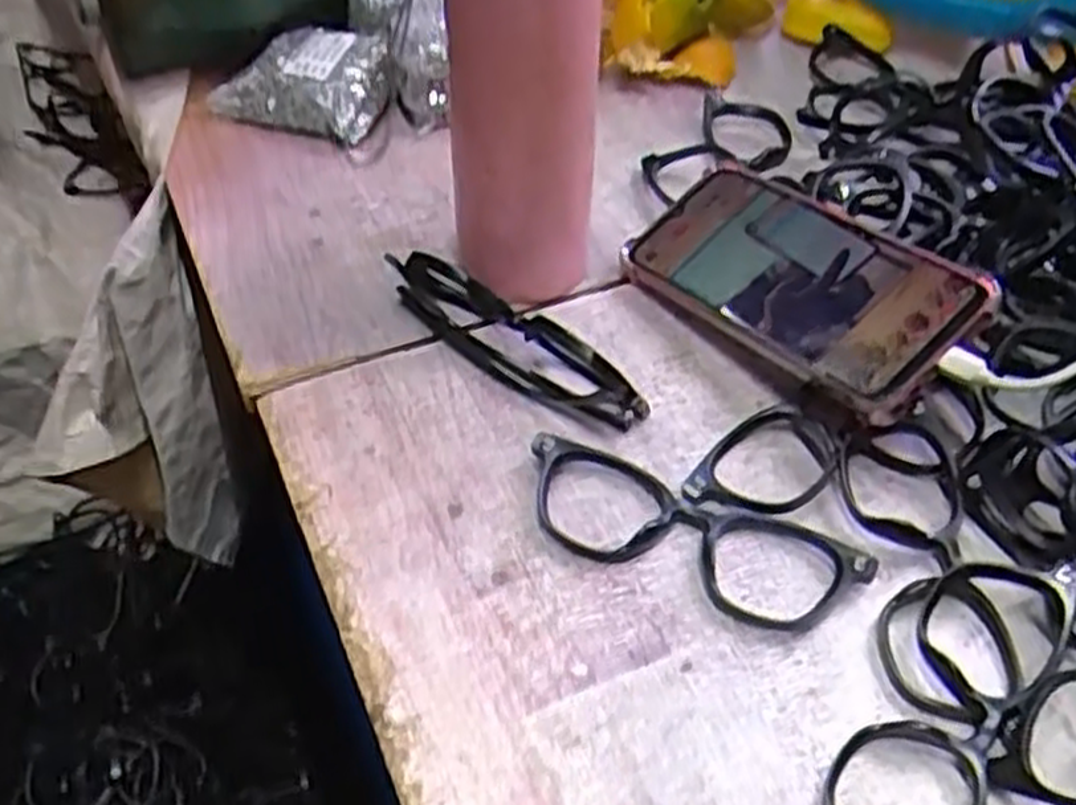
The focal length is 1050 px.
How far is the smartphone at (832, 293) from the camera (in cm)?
47.5
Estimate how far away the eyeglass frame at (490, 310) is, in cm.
47.0
